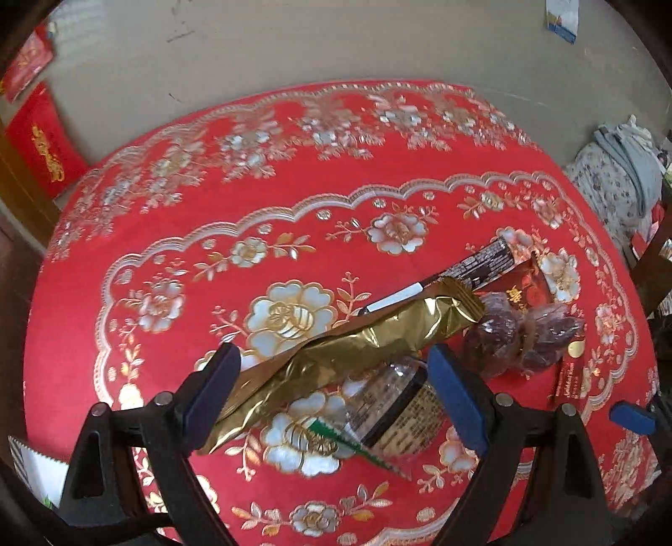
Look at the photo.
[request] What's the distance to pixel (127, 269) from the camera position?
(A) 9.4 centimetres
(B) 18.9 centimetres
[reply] B
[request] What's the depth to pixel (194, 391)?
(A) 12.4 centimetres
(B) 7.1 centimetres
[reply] B
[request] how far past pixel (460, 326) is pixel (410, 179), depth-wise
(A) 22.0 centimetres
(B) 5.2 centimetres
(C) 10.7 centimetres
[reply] C
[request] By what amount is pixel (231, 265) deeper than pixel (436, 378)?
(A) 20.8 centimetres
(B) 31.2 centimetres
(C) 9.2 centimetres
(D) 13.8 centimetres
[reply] C
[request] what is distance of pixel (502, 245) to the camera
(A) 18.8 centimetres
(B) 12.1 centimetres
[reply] A
